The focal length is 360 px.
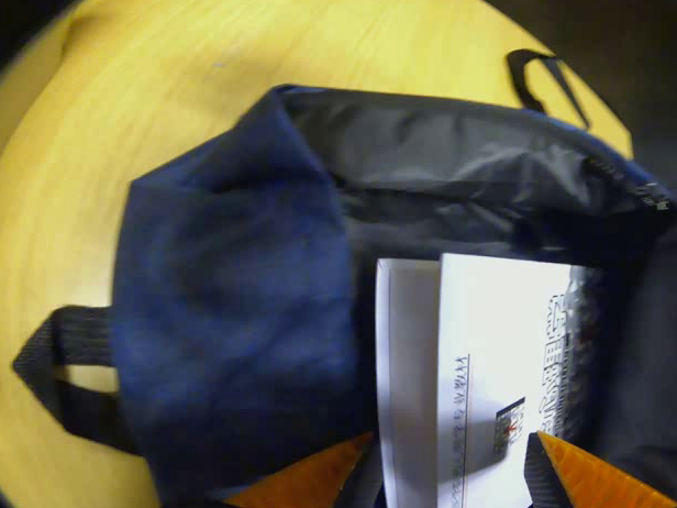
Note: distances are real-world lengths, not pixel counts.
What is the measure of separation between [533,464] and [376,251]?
121mm

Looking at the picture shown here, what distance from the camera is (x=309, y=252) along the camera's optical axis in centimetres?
14.0

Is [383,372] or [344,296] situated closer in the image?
[383,372]

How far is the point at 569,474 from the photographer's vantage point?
7.0 cm

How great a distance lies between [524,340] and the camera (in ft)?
0.37

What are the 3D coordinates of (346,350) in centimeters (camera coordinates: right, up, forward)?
(0.2, -4.7, 14.8)

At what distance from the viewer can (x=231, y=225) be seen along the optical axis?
13.4 cm

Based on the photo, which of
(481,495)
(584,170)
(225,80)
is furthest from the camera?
(225,80)

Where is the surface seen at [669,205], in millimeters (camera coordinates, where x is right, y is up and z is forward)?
(140, 32, 102)

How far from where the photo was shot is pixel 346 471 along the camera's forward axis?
96 millimetres

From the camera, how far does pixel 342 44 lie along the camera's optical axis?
7.58 inches

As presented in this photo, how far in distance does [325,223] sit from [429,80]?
0.15 meters

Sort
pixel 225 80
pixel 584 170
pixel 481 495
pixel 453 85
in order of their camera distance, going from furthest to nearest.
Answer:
pixel 453 85, pixel 225 80, pixel 584 170, pixel 481 495

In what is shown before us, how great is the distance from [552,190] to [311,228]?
0.368ft

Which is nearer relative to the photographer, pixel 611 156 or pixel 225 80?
pixel 611 156

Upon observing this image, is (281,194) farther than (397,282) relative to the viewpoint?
Yes

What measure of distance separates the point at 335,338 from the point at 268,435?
0.06m

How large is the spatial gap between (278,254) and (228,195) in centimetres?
3.4

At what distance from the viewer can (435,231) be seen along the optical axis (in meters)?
0.17

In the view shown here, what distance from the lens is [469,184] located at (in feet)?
0.48

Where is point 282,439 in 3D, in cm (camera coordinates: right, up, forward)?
(-3.1, -8.8, 13.4)

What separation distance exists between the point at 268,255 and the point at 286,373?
0.05 metres

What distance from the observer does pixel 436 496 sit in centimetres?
9.3
